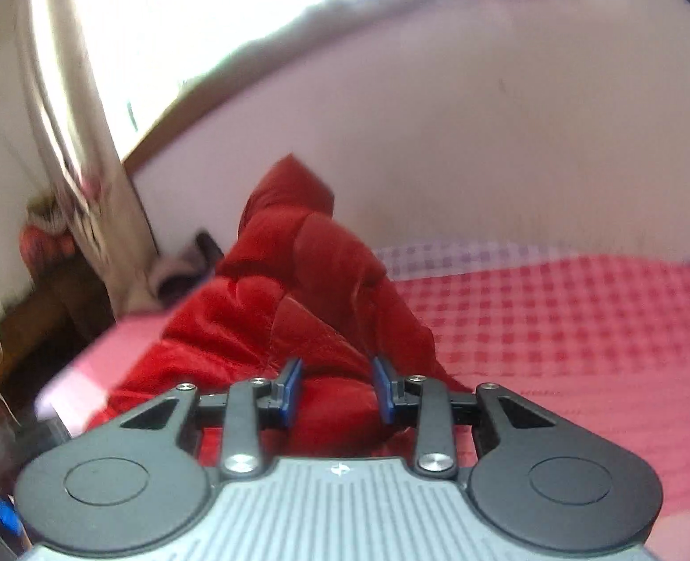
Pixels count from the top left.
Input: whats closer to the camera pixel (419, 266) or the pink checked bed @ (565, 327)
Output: the pink checked bed @ (565, 327)
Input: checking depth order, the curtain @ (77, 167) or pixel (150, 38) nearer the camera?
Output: pixel (150, 38)
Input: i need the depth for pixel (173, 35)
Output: about 556 mm
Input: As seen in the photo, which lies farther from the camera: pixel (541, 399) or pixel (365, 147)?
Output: pixel (365, 147)
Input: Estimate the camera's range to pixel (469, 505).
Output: about 44 mm
